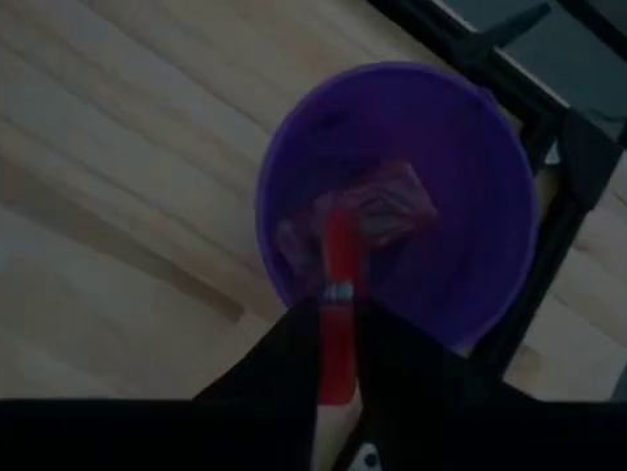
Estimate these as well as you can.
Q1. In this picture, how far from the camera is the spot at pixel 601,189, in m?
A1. 0.345 m

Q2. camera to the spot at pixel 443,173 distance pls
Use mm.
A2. 274 mm

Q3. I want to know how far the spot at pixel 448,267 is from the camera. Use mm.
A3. 265 mm

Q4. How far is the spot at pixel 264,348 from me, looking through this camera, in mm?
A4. 74 mm

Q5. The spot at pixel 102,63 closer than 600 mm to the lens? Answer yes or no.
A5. yes

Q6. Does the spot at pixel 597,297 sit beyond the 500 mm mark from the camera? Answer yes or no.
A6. no

